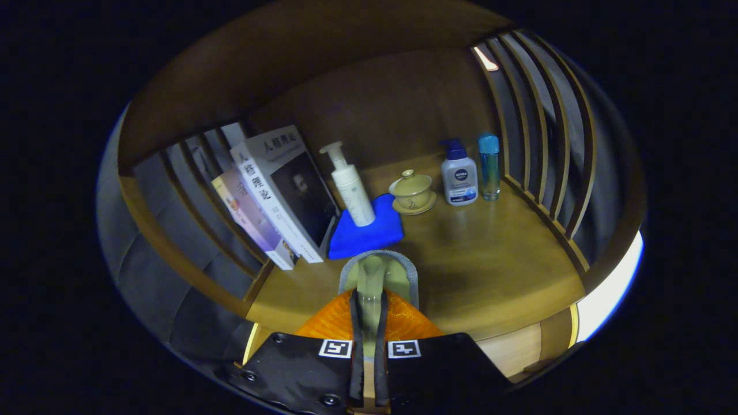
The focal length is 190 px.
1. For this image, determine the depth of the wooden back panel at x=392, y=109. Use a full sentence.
The wooden back panel at x=392, y=109 is at a depth of 313 millimeters.
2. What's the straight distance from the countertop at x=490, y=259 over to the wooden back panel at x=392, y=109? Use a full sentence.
From the countertop at x=490, y=259 to the wooden back panel at x=392, y=109 it is 342 millimeters.
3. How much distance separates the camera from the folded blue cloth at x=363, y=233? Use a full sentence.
The depth at the folded blue cloth at x=363, y=233 is 323 millimeters.
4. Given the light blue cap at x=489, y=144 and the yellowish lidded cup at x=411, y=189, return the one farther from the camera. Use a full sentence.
Between the light blue cap at x=489, y=144 and the yellowish lidded cup at x=411, y=189, the object deeper in the scene is the yellowish lidded cup.
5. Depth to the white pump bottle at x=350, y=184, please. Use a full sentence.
The photo places the white pump bottle at x=350, y=184 at a depth of 313 millimeters.
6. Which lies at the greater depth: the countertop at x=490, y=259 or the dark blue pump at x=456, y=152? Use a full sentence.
Comparing the countertop at x=490, y=259 with the dark blue pump at x=456, y=152, the object at greater depth is the dark blue pump.
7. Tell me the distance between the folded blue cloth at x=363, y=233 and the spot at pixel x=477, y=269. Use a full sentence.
distance from the folded blue cloth at x=363, y=233 to the spot at pixel x=477, y=269 is roughly 195 millimeters
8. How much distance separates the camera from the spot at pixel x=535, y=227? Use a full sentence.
From the lens, the spot at pixel x=535, y=227 is about 216 millimeters away.
